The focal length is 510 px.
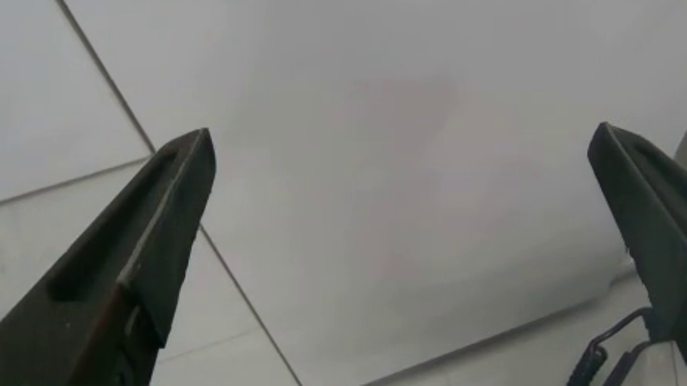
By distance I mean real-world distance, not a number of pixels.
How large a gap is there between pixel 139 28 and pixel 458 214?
0.863 ft

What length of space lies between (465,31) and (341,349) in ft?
1.168

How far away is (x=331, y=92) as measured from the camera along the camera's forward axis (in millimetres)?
263

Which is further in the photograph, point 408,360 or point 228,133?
point 408,360

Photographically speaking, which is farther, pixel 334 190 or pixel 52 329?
pixel 334 190

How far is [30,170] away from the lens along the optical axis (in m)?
0.247

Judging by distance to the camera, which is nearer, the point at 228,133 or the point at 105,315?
the point at 105,315

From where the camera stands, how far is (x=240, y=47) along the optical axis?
0.748ft

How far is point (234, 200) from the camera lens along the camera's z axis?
30.2 cm

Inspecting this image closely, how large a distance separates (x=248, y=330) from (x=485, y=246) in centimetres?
21.3

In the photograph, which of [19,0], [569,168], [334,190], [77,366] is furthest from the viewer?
[569,168]

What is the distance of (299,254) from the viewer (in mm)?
365

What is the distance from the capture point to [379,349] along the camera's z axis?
54.5cm

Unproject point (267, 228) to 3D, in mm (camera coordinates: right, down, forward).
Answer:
(-48, 22, 331)

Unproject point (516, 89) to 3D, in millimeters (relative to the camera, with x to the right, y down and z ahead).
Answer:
(106, -64, 303)

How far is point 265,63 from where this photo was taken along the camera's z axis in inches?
9.36

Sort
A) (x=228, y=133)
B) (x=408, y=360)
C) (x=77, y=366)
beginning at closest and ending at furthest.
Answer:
(x=77, y=366), (x=228, y=133), (x=408, y=360)

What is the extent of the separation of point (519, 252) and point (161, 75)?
367 millimetres

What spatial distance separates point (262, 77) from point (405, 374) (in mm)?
582

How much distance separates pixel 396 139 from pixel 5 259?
229mm

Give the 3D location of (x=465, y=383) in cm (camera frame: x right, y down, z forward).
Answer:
(16.8, 26.1, 70.1)

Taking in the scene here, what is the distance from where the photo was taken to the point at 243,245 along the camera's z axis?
33.8 centimetres

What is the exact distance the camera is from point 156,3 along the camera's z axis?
20.3 centimetres
